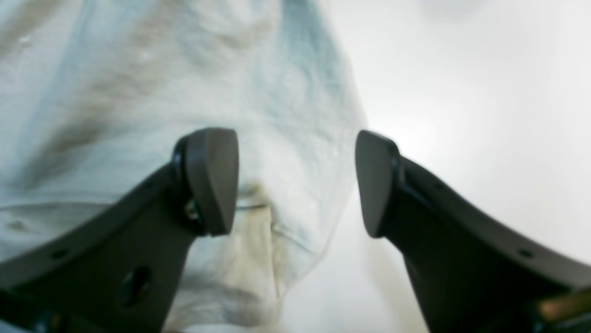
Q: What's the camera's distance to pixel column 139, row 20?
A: Approximately 13.0 cm.
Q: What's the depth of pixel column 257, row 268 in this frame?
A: Somewhere near 15.5 cm.
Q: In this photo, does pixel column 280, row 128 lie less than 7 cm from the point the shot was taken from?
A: no
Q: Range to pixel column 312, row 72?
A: It's 15.9 cm away.
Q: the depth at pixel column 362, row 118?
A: The depth is 17.3 cm.
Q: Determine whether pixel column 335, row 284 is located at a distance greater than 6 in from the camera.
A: yes
